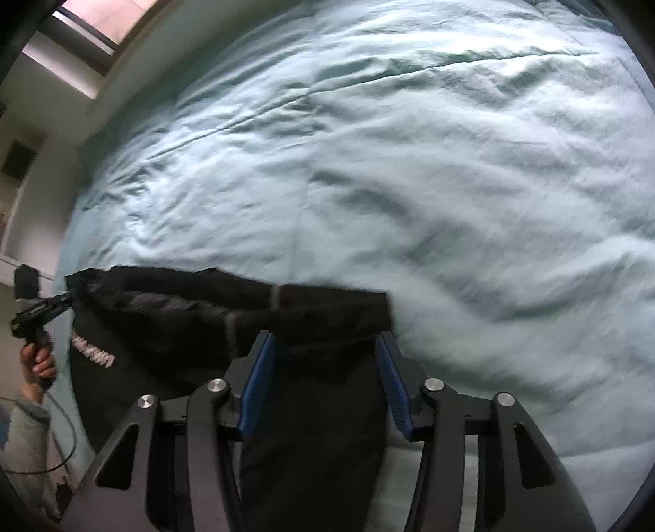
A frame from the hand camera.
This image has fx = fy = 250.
Prompt: Does the camera see the surface at 212,214 from a shorter distance than the surface at 344,183? True or false?
Response: False.

Prompt: Which sits in front relative to the camera, the light blue quilt seen at 409,164 or the surface at 244,404?
Response: The surface at 244,404.

Prompt: Would you say the surface at 473,175 lies more than 60 millimeters from where the camera is? True or false?
Response: True.

Prompt: What's the range from the camera to the surface at 240,89?
Response: 284 millimeters.

Prompt: Quick one: depth of the surface at 308,177?
Response: 196 millimeters.

Prompt: Work out how far the surface at 428,117 is from the camera's viewpoint.
Response: 158 millimeters.

Prompt: Between the surface at 212,214 and the light blue quilt seen at 409,164, how far is it?
Response: 192 millimeters.

